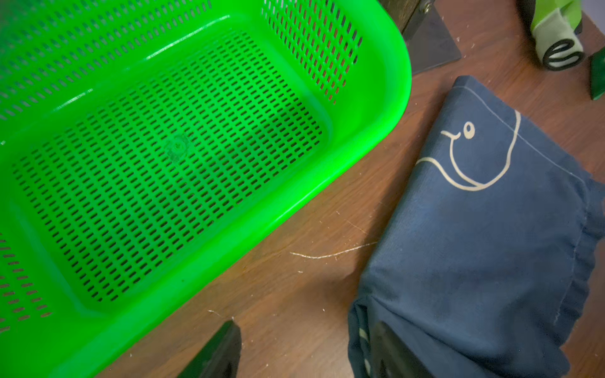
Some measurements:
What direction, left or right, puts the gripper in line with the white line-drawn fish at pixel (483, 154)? right
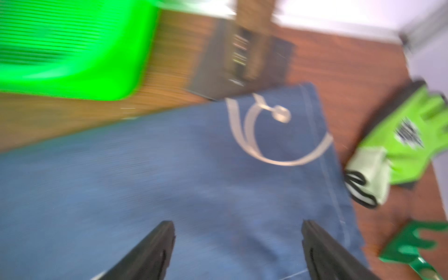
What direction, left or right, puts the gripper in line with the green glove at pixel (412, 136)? right
